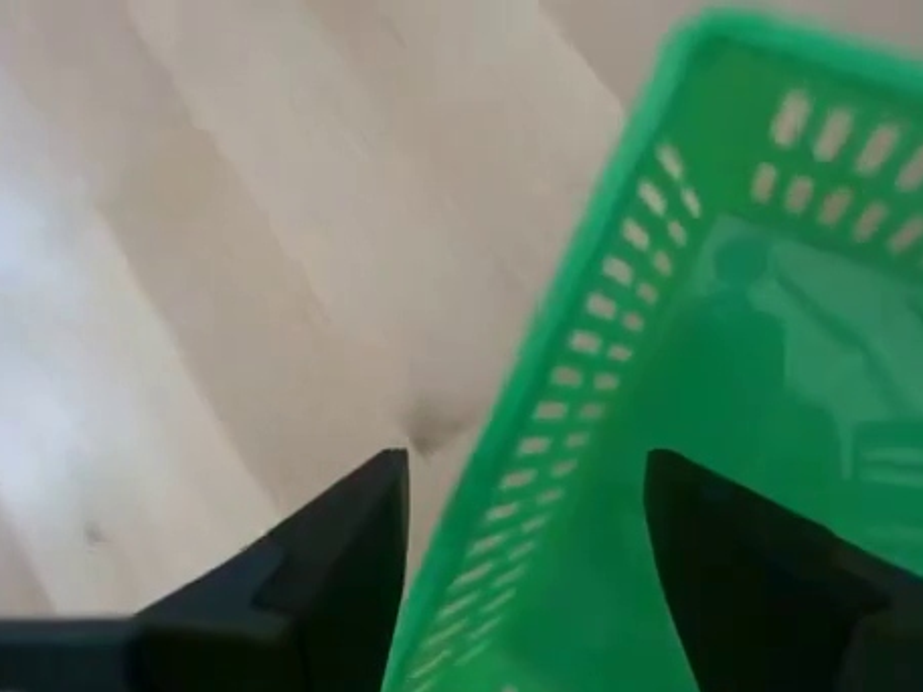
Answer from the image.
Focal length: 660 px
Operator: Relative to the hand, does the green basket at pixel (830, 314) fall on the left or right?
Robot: Right.
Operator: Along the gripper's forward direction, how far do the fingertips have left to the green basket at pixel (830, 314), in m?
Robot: 0.040 meters.
